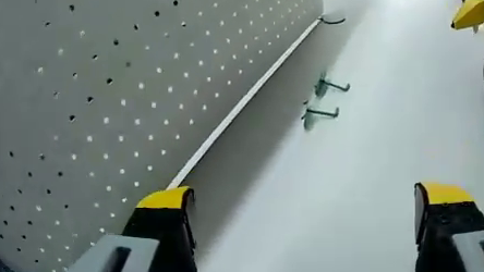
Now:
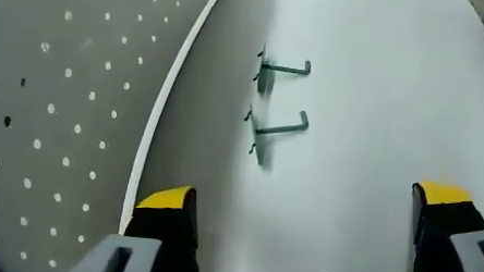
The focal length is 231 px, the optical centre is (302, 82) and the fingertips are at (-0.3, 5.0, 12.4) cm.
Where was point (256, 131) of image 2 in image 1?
[308, 110]
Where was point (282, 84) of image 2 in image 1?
[331, 93]
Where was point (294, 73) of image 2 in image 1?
[339, 88]
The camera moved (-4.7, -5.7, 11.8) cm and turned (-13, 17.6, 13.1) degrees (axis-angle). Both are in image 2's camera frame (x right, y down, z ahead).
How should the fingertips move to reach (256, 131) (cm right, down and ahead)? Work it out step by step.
Same point in image 1: (308, 110)
Lens distortion: small
With the camera's turn undone = (308, 110) rotated by (13, -17.6, -13.1) degrees = (236, 64)
Disparity in y = 64 - 131 = -67 px
Pixels from centre = 64 - 82 = -18 px
Depth = (focal length · move down - pixels from centre · move ahead) / disparity = (231 · (-5.7) - (-18) · 11.8) / (-67) = (-1316.7 - (-212.4)) / (-67) = -1104.3 / (-67) = 16.5 cm
Right of the camera = (x - centre x) · depth / focal length = (256 - 302) · 16.5 / 231 = -3.3 cm
Down from the camera = (y - centre y) · depth / focal length = (131 - 82) · 16.5 / 231 = 3.5 cm
From the fingertips = (right, down, depth) - fingertips = (-3.3, 3.5, 16.5) - (-0.3, 5.0, 12.4) = (-3.0, -1.5, 4.1) cm
Would the fingertips close on that exact spot? no
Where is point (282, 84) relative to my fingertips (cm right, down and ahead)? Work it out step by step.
Same point in image 1: (331, 93)
Lens distortion: small
With the camera's turn undone = (331, 93) rotated by (13, -17.6, -13.1) degrees = (255, 41)
Disparity in y = 41 - 84 = -43 px
Pixels from centre = 41 - 82 = -41 px
Depth = (focal length · move down - pixels from centre · move ahead) / disparity = (231 · (-5.7) - (-41) · 11.8) / (-43) = (-1316.7 - (-483.8)) / (-43) = -832.9 / (-43) = 19.4 cm
Right of the camera = (x - centre x) · depth / focal length = (282 - 302) · 19.4 / 231 = -1.7 cm
Down from the camera = (y - centre y) · depth / focal length = (84 - 82) · 19.4 / 231 = 0.2 cm
From the fingertips = (right, down, depth) - fingertips = (-1.7, 0.2, 19.4) - (-0.3, 5.0, 12.4) = (-1.4, -4.8, 7.0) cm
Would the fingertips close on that exact spot? no
